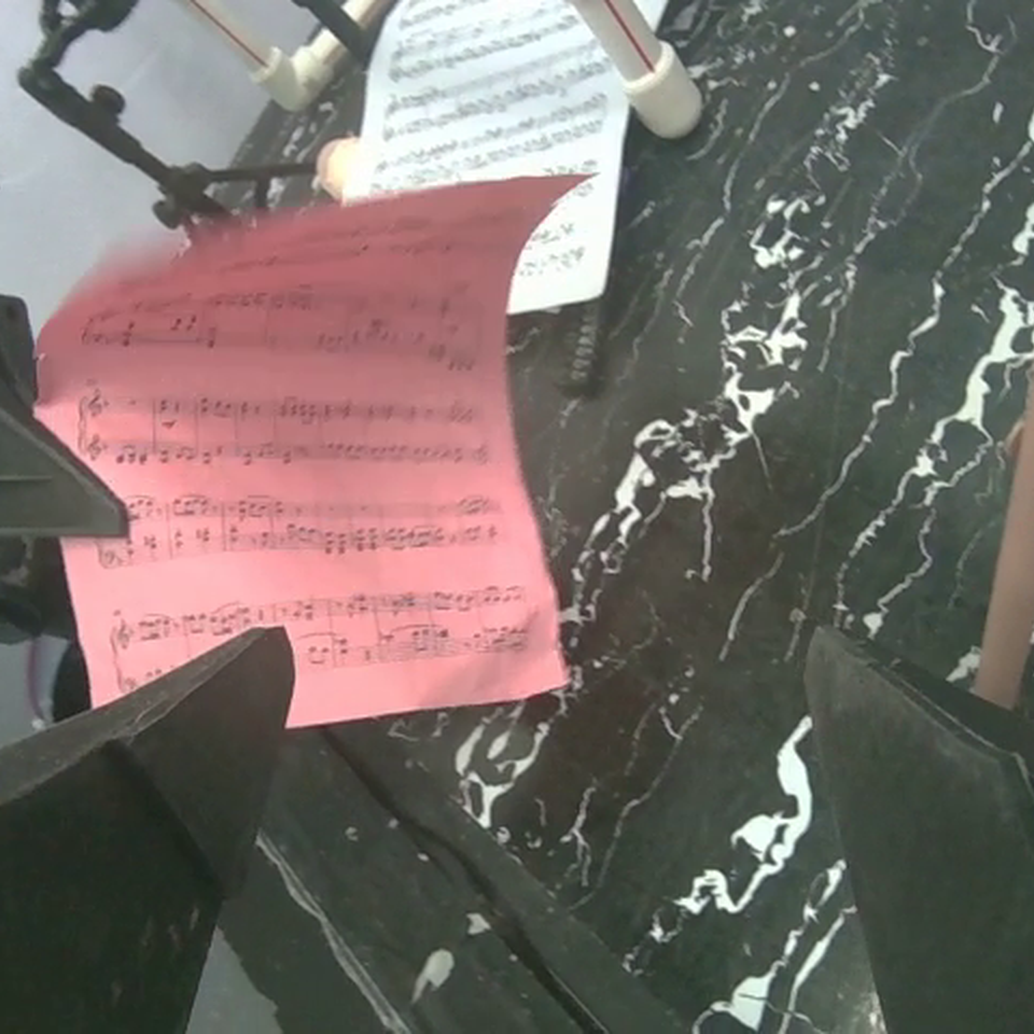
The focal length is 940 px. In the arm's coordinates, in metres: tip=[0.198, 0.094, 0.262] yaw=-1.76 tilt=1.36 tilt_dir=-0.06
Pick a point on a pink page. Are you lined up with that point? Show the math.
Pink page: pixel (300, 518)
Going straight down, the gripper lands at: (911, 831)
Offset right in the image ≈ -0.201 m
Offset up in the image ≈ 0.131 m
Image right, in the arm's axes = (cos(yaw), sin(yaw)) = (cos(-1.76), sin(-1.76)) = (-0.188, -0.982)
Image up, in the arm's axes = (-sin(yaw), cos(yaw)) = (0.982, -0.188)
Move = offset right · image right + offset up · image up = -0.201 · (-0.188, -0.982) + 0.131 · (0.982, -0.188) = (0.166, 0.173) m
Target = tip + move = (0.198, 0.094) + (0.166, 0.173) = (0.364, 0.267) m
Distance to move = √(0.166² + 0.173²) = 0.240 m
Lined up (within 0.02 m)? 0.240 ≥ 0.02, so no
